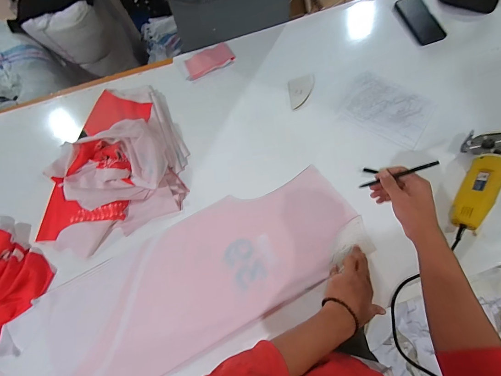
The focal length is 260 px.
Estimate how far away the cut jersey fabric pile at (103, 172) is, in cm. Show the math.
Endpoints: (104, 90), (104, 241)
Real span ≈ 36.5 cm
Span in pixels = 241 − 90 = 151 px
Depth = focal length × real span / span in pixels = 260 × 36.5 / 151 = 62.8 cm
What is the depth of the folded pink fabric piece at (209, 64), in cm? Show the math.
Endpoints: (186, 70), (231, 50)
Real span ≈ 14.1 cm
Span in pixels = √((231 − 186)² + (70 − 50)²) = 49 px
Depth = focal length × real span / span in pixels = 260 × 14.1 / 49 = 74.8 cm
